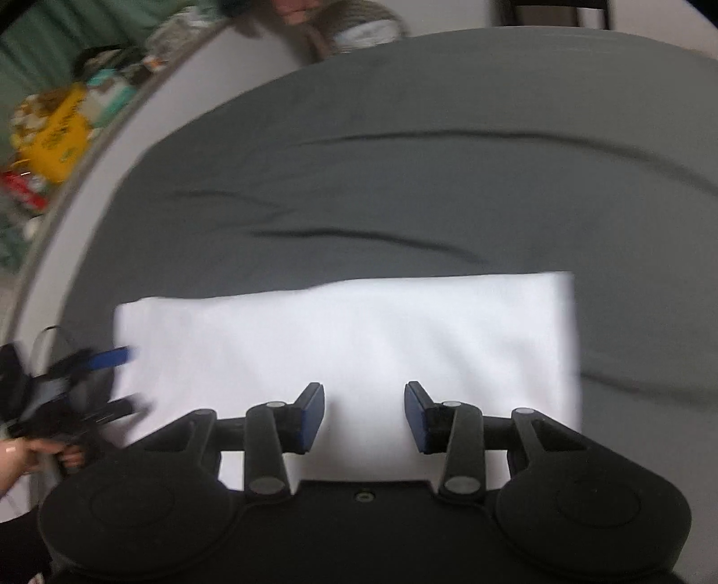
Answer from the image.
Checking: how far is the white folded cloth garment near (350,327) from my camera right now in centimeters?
22.2
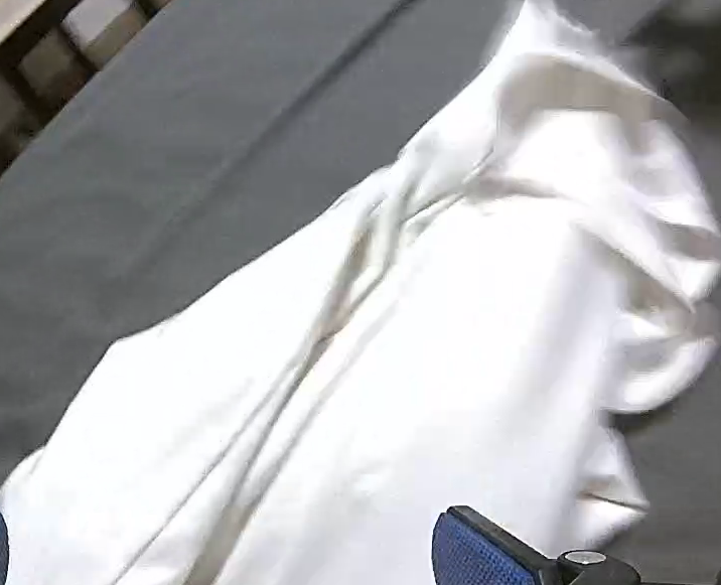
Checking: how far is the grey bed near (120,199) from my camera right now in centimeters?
51.7
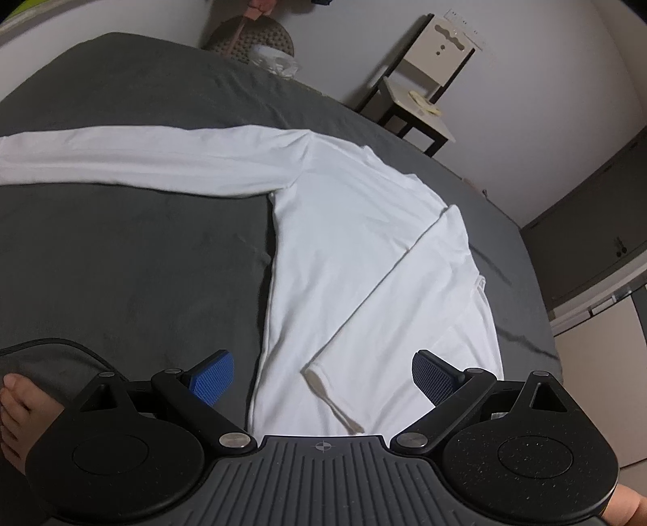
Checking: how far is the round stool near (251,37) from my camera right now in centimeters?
128.0
